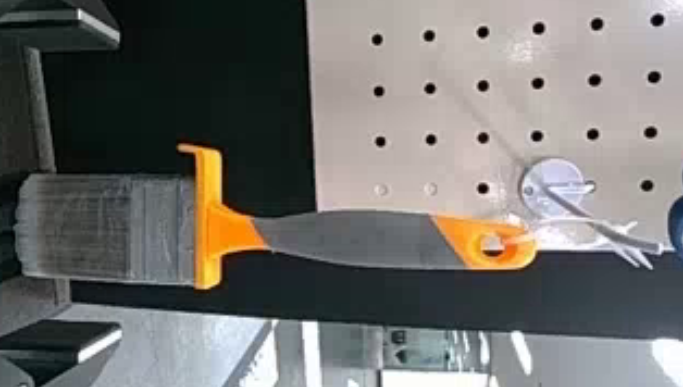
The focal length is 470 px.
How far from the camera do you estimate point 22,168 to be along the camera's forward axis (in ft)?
1.084

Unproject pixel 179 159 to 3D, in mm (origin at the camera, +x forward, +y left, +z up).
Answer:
(348, 121, 25)

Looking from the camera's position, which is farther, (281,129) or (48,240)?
(281,129)

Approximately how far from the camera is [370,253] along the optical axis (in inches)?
7.66

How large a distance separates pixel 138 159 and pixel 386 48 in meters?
0.201

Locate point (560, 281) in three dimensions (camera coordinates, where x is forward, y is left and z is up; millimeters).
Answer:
(342, -156, -63)

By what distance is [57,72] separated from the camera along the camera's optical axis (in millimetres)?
343

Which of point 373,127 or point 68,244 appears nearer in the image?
point 68,244

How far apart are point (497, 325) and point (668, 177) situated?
15.4 cm

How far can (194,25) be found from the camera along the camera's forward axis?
1.059 ft

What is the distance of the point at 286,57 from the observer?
1.041 ft

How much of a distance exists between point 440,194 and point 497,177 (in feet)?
0.120

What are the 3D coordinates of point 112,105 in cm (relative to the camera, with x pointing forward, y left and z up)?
(34.5, 17.1, 6.6)

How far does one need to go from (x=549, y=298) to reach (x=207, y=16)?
1.033 ft

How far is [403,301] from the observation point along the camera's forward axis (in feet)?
1.192

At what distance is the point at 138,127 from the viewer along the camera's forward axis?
34.6 centimetres

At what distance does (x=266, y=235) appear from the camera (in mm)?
202

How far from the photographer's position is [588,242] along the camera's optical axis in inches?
11.00

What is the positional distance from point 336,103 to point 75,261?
17.4 centimetres

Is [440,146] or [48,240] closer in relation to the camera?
[48,240]

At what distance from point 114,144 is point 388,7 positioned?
22.4 centimetres
